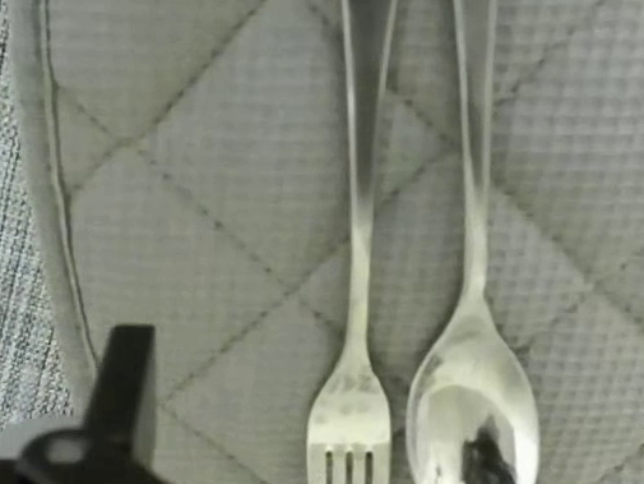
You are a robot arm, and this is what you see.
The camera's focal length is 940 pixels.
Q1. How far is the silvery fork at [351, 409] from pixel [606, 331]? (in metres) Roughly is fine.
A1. 0.07 metres

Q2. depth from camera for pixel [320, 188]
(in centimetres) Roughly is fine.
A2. 22 centimetres or so.

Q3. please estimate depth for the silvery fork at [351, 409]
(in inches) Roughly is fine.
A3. The depth is 10 inches.

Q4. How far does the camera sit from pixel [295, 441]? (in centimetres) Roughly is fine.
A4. 25 centimetres, roughly.

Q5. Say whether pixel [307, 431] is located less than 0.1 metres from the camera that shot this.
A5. No.

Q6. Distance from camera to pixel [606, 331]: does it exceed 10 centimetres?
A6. Yes.

